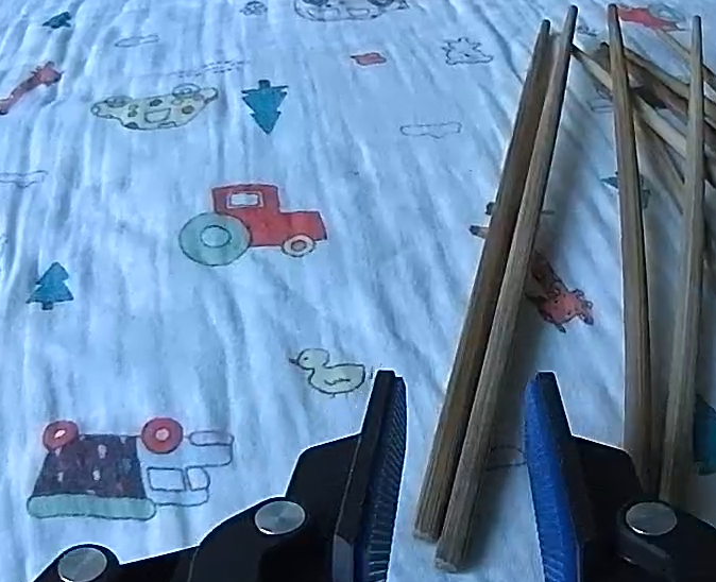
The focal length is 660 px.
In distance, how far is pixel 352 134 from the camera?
0.775 feet

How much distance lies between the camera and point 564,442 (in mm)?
96

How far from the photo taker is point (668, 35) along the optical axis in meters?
0.28

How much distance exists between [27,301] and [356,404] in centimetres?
11.0

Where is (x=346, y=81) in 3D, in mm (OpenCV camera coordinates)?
(-6, -84, 256)

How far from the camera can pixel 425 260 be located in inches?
7.83

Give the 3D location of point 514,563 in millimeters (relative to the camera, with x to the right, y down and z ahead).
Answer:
(34, 65, 142)

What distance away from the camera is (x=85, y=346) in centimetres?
18.0

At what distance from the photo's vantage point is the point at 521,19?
294 millimetres

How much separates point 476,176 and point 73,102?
0.566 feet

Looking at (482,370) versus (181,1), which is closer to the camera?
(482,370)

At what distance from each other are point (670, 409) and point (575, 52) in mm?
178

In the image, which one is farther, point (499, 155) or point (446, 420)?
point (499, 155)

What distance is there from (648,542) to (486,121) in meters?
0.20

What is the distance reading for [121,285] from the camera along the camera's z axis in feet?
0.64

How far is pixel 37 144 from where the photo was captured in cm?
23.8

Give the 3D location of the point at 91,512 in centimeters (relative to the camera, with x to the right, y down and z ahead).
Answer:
(-6.9, 5.6, 15.0)

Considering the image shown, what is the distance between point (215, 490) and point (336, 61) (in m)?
0.18

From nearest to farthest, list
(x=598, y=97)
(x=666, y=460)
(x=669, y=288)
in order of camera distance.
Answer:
(x=666, y=460) → (x=669, y=288) → (x=598, y=97)

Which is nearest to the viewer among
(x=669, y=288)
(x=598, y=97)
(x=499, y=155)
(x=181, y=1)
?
(x=669, y=288)

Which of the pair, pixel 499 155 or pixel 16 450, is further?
pixel 499 155

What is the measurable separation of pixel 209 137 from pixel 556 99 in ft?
0.44

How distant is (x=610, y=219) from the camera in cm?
20.8
